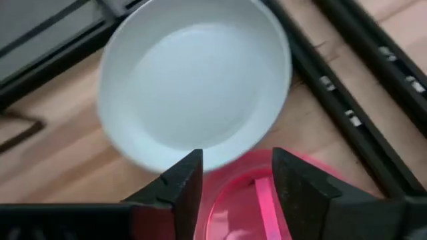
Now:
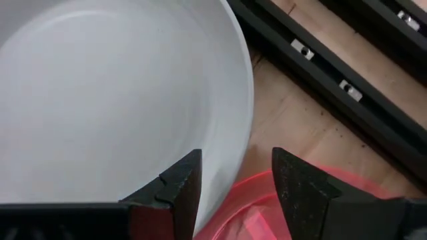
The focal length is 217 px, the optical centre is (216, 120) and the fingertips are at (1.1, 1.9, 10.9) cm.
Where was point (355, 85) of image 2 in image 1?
[358, 116]
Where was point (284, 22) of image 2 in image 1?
[321, 64]
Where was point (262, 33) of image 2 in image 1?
[304, 66]
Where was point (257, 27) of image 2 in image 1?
[302, 63]
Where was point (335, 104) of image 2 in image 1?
[341, 125]
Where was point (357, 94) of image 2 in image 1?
[357, 121]
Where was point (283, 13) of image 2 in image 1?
[322, 59]
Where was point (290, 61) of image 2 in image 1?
[316, 88]
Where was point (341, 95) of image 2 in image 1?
[345, 119]
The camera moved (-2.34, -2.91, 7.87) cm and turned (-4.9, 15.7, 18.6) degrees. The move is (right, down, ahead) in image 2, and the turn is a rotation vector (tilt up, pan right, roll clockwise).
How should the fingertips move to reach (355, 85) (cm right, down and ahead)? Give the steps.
Same point in image 1: (358, 116)
Lens distortion: small
Corrected for the turn = (358, 116) rotated by (4.9, -15.7, -18.6) degrees = (276, 68)
Disparity in x = 276 − 355 = -79 px
Pixels from centre = 276 − 216 = 60 px
Depth = (focal length × move right − pixels from centre × move ahead) ÷ disparity = (217 × (-2.34) − 60 × 7.87) ÷ (-79) = (-507.78 − 472.2) ÷ (-79) = -979.98 ÷ (-79) = 12.4 cm
Right of the camera = (x − centre x) × depth ÷ focal length = (355 − 216) × 12.4 ÷ 217 = 7.9 cm
Down from the camera = (y − centre y) × depth ÷ focal length = (85 − 120) × 12.4 ÷ 217 = -2.0 cm
Offset = (right, down, depth) − fingertips = (7.9, -2.0, 12.4) − (1.1, 1.9, 10.9) = (6.8, -3.9, 1.5) cm
Would closing now pinch that exact spot? no
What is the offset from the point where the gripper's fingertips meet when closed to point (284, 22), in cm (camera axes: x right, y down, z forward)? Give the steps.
Same point in image 1: (321, 64)
Lens distortion: small
Corrected for the turn = (321, 64) rotated by (4.9, -15.7, -18.6) degrees = (233, 29)
Disparity in x = 233 − 284 = -51 px
Pixels from centre = 233 − 216 = 17 px
Depth = (focal length × move right − pixels from centre × move ahead) ÷ disparity = (217 × (-2.34) − 17 × 7.87) ÷ (-51) = (-507.78 − 133.79) ÷ (-51) = -641.57 ÷ (-51) = 12.6 cm
Right of the camera = (x − centre x) × depth ÷ focal length = (284 − 216) × 12.6 ÷ 217 = 3.9 cm
Down from the camera = (y − centre y) × depth ÷ focal length = (22 − 120) × 12.6 ÷ 217 = -5.7 cm
Offset = (right, down, depth) − fingertips = (3.9, -5.7, 12.6) − (1.1, 1.9, 10.9) = (2.8, -7.6, 1.7) cm
Would closing now pinch that exact spot? no
